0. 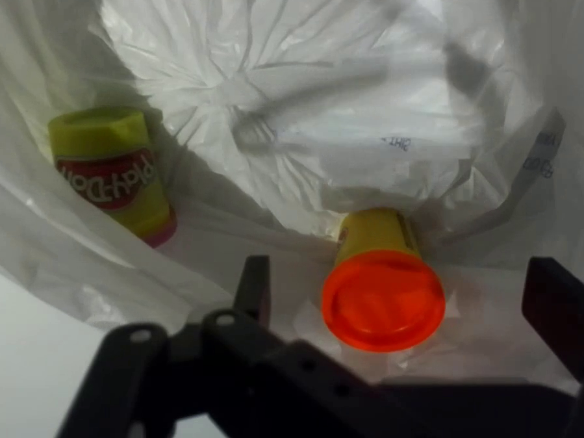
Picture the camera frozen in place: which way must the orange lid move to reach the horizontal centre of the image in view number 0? left
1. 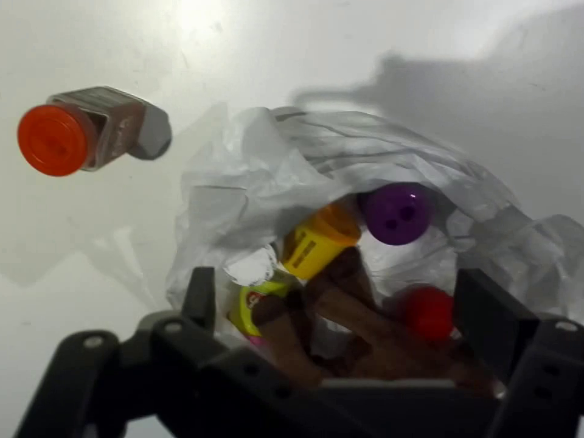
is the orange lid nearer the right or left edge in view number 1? left
